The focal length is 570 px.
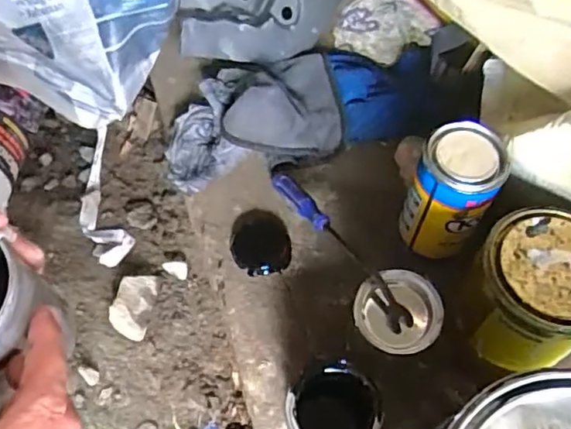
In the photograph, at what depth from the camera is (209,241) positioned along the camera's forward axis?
59.2 centimetres

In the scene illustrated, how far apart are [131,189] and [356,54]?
0.32 m

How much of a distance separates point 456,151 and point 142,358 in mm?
372

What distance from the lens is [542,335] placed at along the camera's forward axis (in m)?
0.41

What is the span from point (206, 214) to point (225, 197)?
0.093 feet

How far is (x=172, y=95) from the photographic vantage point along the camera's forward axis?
685mm

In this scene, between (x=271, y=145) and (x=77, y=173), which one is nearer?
(x=271, y=145)

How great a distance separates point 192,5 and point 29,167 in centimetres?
28.1

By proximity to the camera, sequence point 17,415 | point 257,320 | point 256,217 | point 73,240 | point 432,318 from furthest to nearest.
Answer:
point 73,240
point 256,217
point 257,320
point 432,318
point 17,415

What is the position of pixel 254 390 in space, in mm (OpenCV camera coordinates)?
(-27, 157, 513)

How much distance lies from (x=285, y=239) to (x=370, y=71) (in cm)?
23.1

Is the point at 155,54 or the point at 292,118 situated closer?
the point at 292,118

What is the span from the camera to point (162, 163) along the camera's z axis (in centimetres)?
69.9

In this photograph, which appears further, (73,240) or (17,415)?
(73,240)

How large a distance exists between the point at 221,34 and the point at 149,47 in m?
0.09

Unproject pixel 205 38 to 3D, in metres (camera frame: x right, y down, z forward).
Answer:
(-0.089, -0.196, 0.646)

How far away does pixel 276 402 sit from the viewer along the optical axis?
0.51 meters

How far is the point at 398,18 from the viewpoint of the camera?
730 mm

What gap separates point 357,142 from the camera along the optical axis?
0.64 meters

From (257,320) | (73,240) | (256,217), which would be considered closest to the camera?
(257,320)

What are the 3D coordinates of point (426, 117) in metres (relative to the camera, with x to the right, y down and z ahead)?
(0.154, -0.106, 0.621)

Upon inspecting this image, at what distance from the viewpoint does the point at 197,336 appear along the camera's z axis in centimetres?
59.9

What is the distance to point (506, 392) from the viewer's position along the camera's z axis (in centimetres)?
30.6
